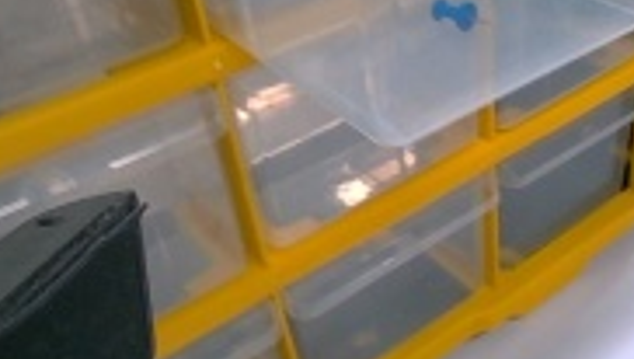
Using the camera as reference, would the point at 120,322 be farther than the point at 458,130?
No

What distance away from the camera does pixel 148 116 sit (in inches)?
9.64

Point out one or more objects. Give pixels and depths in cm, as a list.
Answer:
- small blue pin [458, 15]: 17.7 cm
- drawers [405, 294]: 36.8 cm

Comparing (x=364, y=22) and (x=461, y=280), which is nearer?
(x=364, y=22)

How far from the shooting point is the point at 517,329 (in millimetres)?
404

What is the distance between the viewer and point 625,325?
39.2 centimetres

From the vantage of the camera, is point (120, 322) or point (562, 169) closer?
point (120, 322)

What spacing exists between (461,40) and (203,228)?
0.444 feet

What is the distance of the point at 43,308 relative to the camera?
7.5cm

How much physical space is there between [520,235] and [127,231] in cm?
33.9

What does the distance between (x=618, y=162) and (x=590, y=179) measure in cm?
2.6

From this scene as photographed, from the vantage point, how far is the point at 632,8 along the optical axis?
0.215 meters

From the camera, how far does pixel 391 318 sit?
1.212ft

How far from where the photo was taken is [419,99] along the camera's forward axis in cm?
18.1

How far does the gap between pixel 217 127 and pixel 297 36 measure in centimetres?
7.2

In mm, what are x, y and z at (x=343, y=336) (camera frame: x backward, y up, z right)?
(-353, -73, 13)

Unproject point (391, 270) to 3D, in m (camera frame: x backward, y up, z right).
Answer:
(-0.353, -0.042, 0.036)

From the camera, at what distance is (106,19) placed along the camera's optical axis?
230 mm
